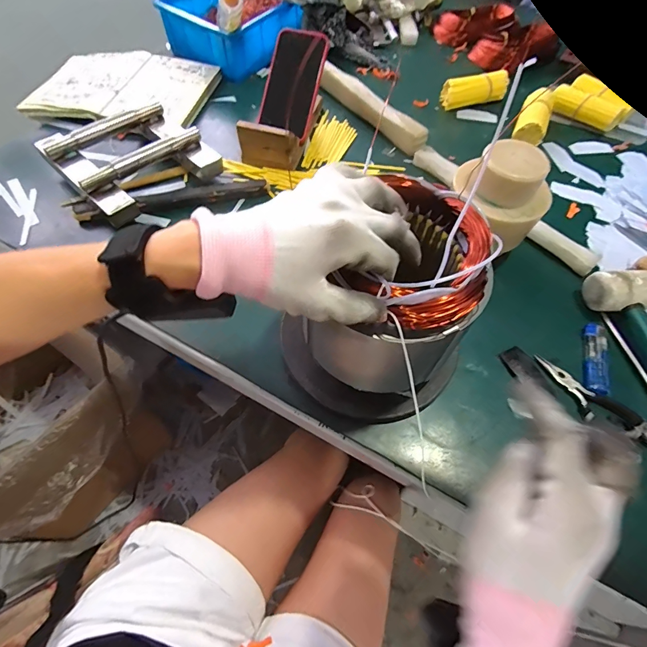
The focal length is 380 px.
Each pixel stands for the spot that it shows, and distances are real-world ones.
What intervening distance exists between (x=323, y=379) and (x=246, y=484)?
25.4cm

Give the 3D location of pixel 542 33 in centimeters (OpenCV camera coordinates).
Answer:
(44.1, -58.3, 76.0)

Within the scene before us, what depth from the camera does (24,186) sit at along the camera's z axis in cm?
53.6

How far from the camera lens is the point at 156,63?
686 mm

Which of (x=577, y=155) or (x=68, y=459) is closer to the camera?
(x=577, y=155)

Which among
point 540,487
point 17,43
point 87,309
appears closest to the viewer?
point 540,487

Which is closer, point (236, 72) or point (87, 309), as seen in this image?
point (87, 309)

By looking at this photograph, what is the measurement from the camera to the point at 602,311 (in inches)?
17.33

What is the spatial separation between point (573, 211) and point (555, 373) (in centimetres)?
27.6

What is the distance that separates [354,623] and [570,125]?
821mm

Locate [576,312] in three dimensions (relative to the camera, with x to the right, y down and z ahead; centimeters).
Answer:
(30.9, -1.4, 46.0)

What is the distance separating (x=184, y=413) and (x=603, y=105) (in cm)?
115.0

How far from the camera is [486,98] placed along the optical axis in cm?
67.3

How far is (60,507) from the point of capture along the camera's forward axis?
2.188 ft

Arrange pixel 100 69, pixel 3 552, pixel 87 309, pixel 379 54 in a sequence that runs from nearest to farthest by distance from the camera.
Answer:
1. pixel 87 309
2. pixel 100 69
3. pixel 379 54
4. pixel 3 552

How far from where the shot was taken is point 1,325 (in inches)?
8.90

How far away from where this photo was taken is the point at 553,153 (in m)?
0.621

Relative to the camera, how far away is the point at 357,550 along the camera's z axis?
504 millimetres

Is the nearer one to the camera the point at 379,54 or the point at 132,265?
the point at 132,265

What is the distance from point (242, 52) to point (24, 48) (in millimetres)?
1020

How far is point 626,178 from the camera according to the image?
58.1 centimetres

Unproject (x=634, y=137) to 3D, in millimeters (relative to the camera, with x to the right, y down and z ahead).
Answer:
(519, -311, 630)

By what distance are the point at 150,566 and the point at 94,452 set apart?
0.345m
